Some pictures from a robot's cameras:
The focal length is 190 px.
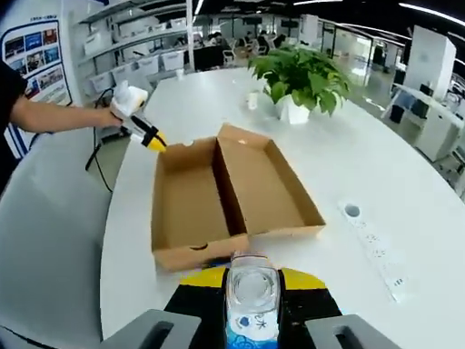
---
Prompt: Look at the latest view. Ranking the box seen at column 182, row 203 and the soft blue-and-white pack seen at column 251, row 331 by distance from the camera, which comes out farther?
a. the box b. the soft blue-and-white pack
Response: a

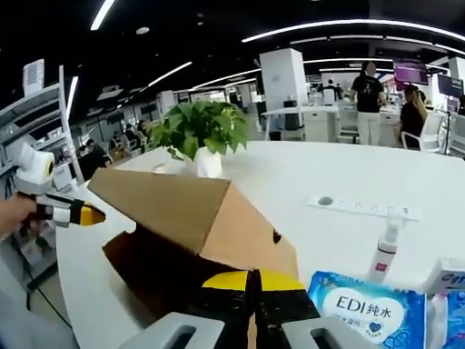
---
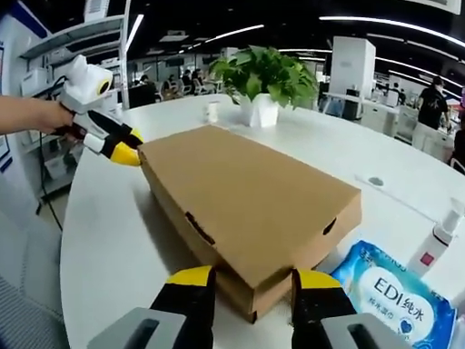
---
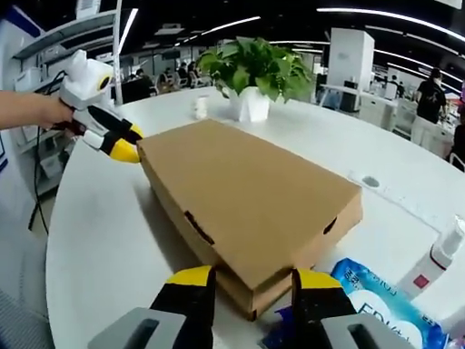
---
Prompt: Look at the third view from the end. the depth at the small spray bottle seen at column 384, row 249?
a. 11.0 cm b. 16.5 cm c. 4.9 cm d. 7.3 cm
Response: b

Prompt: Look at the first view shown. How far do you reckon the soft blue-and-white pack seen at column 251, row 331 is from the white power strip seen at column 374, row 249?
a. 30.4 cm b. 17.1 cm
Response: a

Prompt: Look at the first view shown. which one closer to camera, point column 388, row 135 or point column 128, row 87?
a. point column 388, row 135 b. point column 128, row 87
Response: b

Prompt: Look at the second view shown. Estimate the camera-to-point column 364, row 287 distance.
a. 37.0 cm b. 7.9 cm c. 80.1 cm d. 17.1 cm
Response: d

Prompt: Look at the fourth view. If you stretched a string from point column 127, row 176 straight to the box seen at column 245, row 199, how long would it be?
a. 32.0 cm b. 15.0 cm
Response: a

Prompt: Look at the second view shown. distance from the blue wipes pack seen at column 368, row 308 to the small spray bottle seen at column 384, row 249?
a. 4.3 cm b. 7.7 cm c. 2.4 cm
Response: b

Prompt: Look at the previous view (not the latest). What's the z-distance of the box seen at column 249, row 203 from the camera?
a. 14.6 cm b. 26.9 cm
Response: a

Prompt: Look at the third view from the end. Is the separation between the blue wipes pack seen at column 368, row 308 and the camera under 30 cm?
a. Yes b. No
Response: a

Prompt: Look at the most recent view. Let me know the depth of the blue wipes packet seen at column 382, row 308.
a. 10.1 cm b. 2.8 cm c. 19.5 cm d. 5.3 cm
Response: a

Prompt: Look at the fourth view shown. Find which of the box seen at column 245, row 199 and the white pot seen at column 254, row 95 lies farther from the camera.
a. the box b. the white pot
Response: b

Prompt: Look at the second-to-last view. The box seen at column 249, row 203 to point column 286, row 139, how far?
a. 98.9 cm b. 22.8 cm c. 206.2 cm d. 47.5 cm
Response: d

